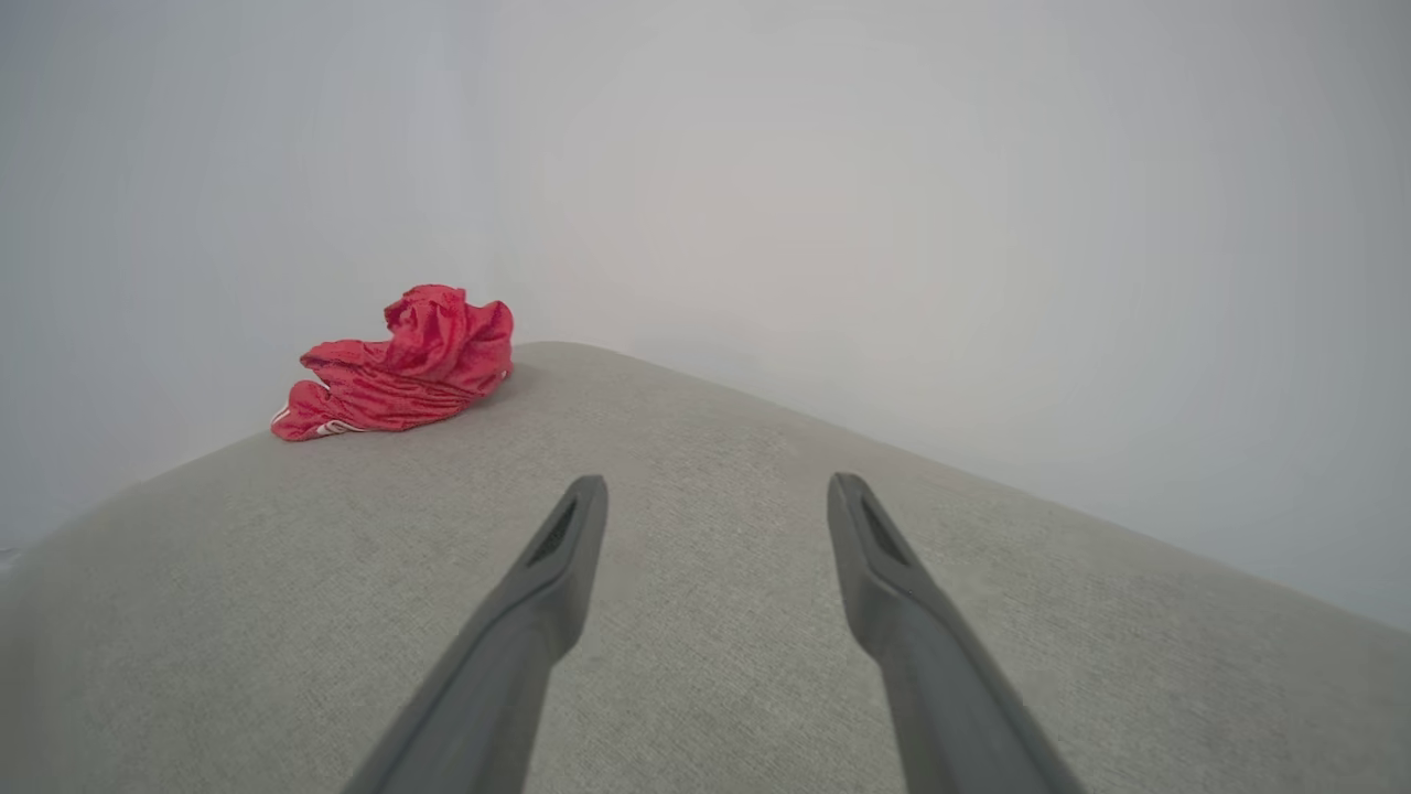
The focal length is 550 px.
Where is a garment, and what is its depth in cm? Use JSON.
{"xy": [404, 382], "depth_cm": 43.7}
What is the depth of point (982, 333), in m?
0.52
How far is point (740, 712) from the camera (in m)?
0.24
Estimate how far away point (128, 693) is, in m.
0.26
